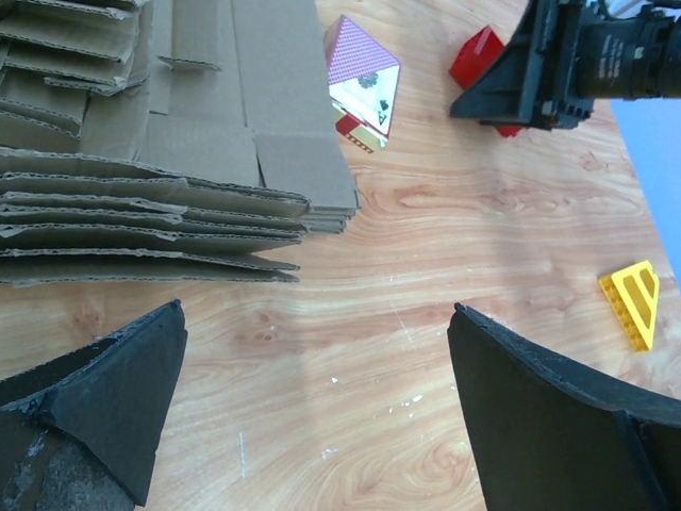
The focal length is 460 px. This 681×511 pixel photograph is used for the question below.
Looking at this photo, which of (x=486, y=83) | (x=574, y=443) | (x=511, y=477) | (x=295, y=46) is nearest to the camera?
(x=574, y=443)

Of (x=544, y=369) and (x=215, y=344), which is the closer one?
(x=544, y=369)

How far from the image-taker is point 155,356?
12.0cm

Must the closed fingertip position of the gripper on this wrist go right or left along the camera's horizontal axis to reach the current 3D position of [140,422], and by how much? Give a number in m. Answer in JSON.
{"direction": "left", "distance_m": 0.041}

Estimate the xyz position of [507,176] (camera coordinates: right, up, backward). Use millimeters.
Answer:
(171, 82, -481)

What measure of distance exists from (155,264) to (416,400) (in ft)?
0.682

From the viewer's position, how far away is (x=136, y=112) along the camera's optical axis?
0.664 ft

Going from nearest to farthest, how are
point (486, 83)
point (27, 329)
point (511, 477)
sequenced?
point (511, 477) < point (27, 329) < point (486, 83)

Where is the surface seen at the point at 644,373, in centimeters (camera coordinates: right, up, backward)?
(34.6, -13.5, -53.4)

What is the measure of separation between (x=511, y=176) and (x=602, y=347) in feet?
0.676

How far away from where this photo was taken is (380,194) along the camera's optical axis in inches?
13.94

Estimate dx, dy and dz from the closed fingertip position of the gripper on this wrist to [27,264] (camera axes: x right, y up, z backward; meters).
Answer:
(-0.098, 0.016, -0.001)

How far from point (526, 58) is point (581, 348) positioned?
0.284 meters

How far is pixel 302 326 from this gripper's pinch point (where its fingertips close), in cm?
13.0

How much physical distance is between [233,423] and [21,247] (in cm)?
13.4

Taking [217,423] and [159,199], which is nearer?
[159,199]

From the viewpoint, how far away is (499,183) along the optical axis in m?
0.466

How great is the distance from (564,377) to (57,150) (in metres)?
0.188

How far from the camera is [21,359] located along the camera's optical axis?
18.7 centimetres

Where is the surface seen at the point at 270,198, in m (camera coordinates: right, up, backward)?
(-0.029, 0.024, -0.191)

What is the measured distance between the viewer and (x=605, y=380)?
0.091 m

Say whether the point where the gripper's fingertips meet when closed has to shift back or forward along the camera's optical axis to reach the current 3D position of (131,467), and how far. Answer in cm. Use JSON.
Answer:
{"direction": "back", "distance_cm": 4.5}

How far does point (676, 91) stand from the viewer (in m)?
0.334

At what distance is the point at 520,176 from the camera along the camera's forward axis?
0.498 metres

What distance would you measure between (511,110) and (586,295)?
9.33 inches

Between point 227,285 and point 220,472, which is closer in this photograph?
point 220,472

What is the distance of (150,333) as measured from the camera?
115 millimetres
